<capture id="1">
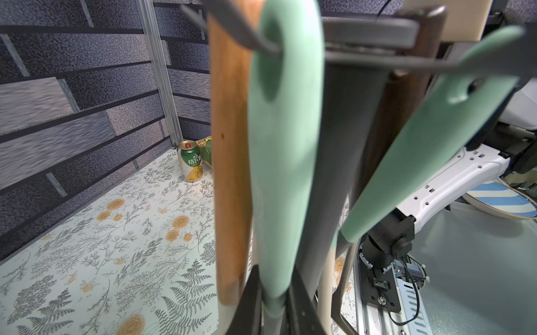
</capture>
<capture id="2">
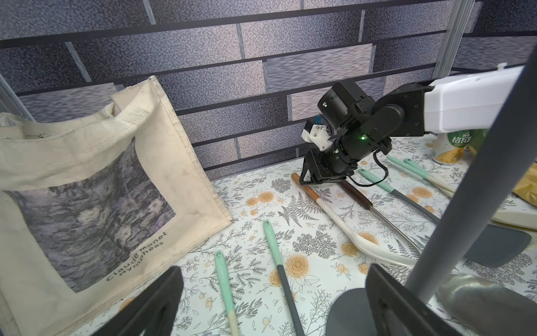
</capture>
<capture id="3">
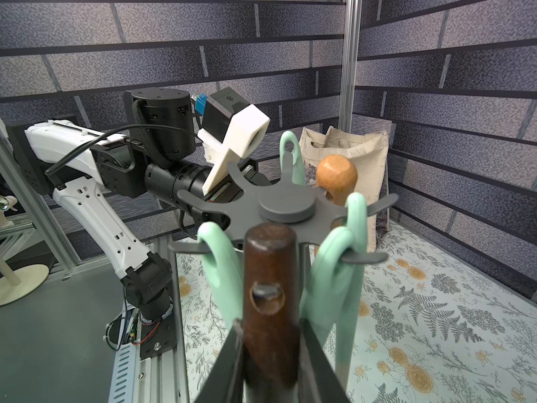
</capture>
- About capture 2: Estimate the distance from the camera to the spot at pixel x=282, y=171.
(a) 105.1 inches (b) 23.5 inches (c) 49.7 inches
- (b) 23.5 inches
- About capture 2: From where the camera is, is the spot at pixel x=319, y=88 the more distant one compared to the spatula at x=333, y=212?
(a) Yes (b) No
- (a) Yes
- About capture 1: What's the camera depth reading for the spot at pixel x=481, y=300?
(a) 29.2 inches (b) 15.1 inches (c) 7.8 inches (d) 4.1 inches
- (b) 15.1 inches
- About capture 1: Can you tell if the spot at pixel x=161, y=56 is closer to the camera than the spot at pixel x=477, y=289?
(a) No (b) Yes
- (a) No
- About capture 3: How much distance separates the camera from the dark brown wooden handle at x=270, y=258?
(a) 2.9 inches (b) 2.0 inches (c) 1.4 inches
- (a) 2.9 inches
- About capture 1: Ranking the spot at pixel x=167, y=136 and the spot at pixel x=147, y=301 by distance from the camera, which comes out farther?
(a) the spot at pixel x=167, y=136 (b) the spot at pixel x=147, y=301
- (a) the spot at pixel x=167, y=136
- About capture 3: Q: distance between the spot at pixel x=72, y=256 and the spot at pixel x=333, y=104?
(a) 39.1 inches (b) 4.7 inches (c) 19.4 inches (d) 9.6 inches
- (a) 39.1 inches
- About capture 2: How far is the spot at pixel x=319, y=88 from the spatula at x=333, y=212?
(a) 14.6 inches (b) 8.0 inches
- (a) 14.6 inches
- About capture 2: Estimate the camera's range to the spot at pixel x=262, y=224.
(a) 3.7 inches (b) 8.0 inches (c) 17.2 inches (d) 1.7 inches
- (c) 17.2 inches
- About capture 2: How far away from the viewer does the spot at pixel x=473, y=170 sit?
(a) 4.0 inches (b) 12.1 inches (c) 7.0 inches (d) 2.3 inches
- (a) 4.0 inches
